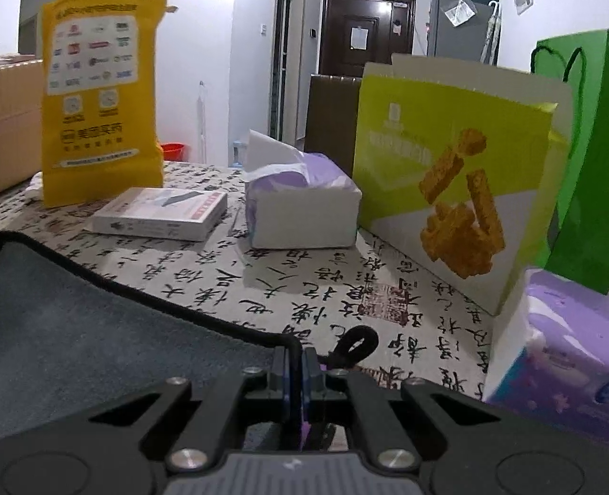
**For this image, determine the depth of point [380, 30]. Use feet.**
About 12.6 feet.

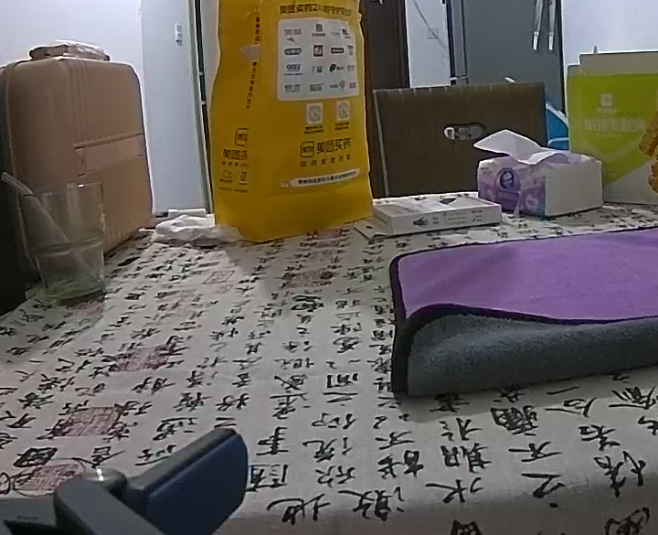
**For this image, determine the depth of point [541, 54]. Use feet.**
About 10.6 feet.

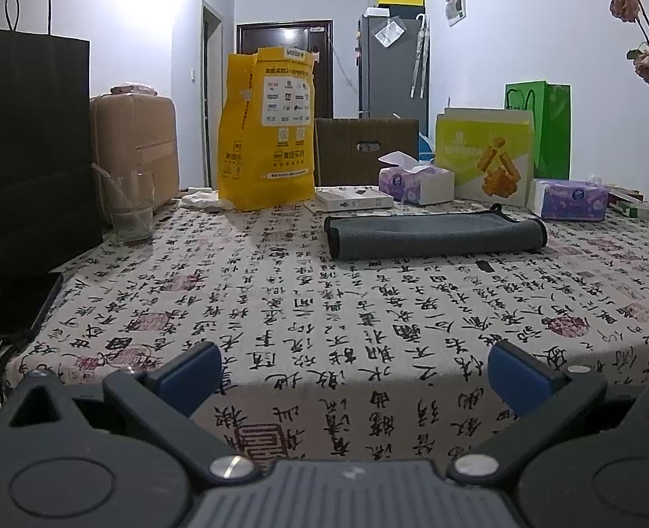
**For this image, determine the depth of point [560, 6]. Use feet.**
About 3.7 feet.

